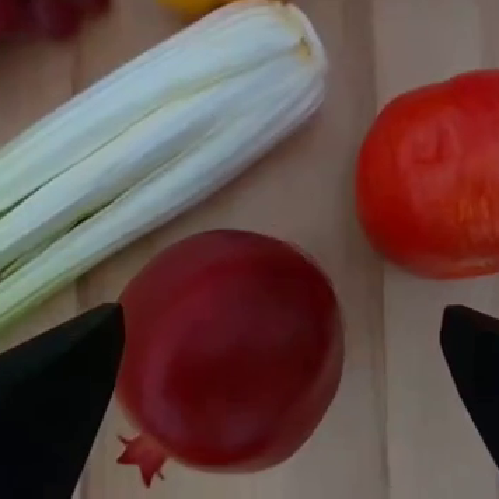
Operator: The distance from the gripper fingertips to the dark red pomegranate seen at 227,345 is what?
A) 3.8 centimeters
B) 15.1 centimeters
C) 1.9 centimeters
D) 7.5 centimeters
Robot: A
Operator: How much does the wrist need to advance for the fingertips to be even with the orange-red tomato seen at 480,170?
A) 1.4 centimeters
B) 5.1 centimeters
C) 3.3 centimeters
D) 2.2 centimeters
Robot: C
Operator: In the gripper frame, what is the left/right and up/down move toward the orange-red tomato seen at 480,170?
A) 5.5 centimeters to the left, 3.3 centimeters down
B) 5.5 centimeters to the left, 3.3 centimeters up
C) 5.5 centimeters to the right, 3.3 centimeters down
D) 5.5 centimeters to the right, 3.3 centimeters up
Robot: D
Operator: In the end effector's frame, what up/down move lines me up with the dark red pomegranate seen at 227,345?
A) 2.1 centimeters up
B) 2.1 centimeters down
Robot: B
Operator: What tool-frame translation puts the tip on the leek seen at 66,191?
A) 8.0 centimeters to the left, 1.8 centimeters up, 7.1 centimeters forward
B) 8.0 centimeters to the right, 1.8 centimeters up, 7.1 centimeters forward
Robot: A
